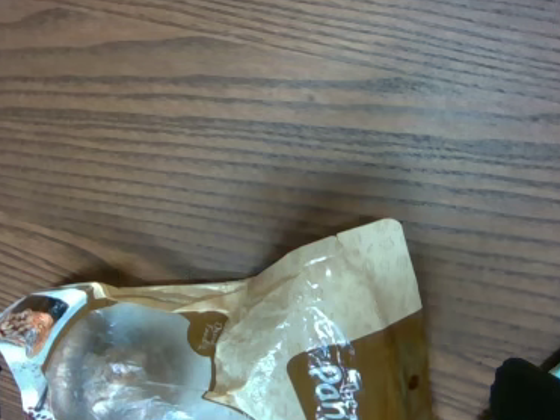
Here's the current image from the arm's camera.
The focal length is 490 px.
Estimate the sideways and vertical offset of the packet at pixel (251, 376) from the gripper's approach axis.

left by 0.004 meters, down by 0.088 meters

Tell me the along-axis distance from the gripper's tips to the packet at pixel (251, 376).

0.092 meters

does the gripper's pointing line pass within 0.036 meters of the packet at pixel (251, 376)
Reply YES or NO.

NO

